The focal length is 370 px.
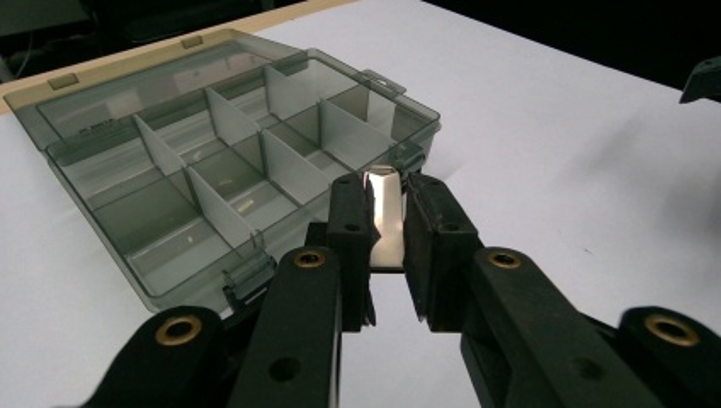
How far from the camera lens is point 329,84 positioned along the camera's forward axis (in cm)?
30.1

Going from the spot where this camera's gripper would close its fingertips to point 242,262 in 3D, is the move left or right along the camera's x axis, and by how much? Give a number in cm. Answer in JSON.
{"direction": "left", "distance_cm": 6.2}

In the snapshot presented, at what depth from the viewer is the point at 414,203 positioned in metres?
0.095

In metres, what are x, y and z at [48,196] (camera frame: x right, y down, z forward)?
(-0.195, -0.005, 0.229)

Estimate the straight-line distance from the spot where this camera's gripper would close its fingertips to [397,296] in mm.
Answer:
93

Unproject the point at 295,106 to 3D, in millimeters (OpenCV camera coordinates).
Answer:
(-48, -71, 269)

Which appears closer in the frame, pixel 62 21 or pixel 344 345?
pixel 344 345

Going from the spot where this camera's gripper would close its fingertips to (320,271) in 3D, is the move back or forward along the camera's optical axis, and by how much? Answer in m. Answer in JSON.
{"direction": "back", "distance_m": 0.044}

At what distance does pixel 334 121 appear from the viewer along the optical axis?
24.5 centimetres

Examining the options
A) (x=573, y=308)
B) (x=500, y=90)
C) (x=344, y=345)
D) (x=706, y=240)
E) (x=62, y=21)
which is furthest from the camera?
(x=62, y=21)

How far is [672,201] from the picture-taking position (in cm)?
26.3

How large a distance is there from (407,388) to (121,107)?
0.291 meters

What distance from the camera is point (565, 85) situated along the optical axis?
0.372 meters

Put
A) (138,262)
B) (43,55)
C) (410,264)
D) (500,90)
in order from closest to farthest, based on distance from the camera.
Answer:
(410,264)
(138,262)
(500,90)
(43,55)

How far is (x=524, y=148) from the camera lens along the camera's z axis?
0.295 metres

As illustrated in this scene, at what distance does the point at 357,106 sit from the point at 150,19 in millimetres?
975

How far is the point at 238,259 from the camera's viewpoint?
0.533ft

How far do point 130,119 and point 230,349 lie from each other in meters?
0.210

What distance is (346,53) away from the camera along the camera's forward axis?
387 mm

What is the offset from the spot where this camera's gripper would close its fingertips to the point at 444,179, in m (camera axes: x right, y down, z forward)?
(0.050, -0.025, 0.150)

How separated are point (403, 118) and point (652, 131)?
0.773 ft

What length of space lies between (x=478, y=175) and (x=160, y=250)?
0.212 meters

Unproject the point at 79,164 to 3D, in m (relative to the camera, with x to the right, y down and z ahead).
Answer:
(-0.167, -0.024, 0.216)

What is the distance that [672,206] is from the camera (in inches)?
10.22

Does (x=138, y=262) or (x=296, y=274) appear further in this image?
(x=138, y=262)

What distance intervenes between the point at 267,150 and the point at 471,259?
17.3 centimetres

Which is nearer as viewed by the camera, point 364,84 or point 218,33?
point 364,84
